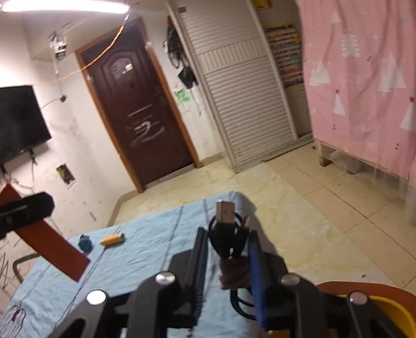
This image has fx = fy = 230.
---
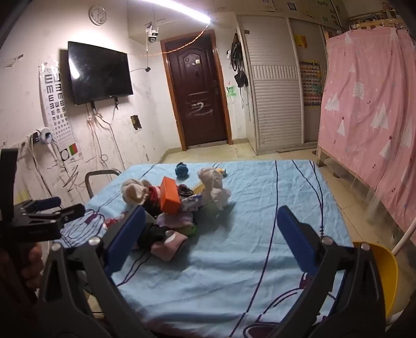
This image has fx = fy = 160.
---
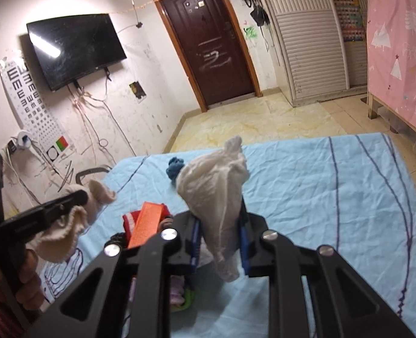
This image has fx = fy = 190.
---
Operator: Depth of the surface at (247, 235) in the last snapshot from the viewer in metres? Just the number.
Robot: 0.08
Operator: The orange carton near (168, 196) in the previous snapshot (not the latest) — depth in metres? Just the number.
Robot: 0.23
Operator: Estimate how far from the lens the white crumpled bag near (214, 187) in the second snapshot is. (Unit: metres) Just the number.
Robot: 0.26
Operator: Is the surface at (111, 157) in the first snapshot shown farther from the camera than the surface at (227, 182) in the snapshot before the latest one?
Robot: Yes.
